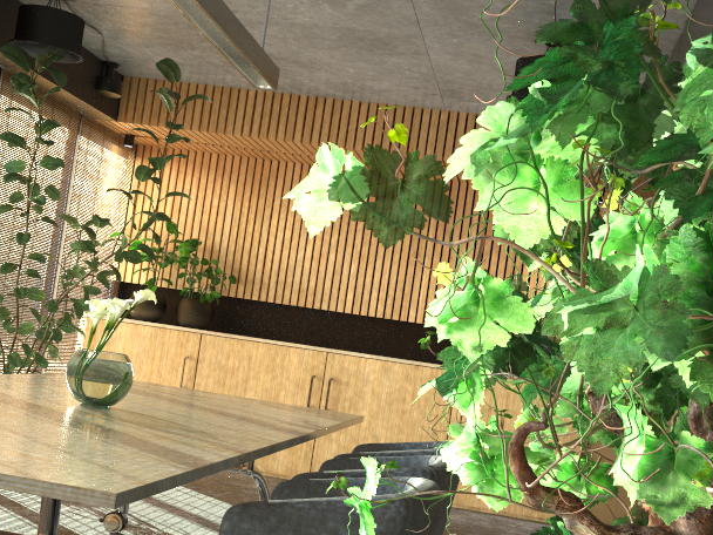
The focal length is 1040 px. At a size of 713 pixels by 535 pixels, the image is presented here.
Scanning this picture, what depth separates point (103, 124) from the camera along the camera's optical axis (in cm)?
996

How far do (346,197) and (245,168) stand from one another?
990cm

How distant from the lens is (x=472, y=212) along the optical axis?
10422mm

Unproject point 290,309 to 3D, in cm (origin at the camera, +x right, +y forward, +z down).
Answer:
(-68, 1063, 43)

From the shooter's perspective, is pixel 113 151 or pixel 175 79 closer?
pixel 175 79

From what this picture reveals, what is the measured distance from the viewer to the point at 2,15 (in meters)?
7.56

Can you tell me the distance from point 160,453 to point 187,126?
6585mm

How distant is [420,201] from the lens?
32.7 inches

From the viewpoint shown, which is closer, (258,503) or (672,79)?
(672,79)

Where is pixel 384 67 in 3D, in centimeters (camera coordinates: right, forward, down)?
(21, 810, -154)

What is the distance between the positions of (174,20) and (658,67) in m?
7.20

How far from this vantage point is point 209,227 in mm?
10637

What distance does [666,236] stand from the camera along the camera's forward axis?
861 mm

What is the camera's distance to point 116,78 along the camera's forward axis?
9590 millimetres

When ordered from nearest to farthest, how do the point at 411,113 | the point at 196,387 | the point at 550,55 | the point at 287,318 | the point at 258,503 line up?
the point at 550,55 → the point at 258,503 → the point at 411,113 → the point at 196,387 → the point at 287,318

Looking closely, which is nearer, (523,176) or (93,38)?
(523,176)

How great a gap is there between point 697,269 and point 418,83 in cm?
779

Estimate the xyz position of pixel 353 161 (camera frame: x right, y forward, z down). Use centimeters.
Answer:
(0, 93, -9)

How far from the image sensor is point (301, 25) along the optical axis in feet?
24.0

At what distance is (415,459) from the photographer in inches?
181

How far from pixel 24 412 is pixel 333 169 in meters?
3.34

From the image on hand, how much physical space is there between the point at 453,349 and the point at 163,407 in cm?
366

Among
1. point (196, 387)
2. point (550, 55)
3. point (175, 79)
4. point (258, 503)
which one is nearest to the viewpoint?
point (550, 55)
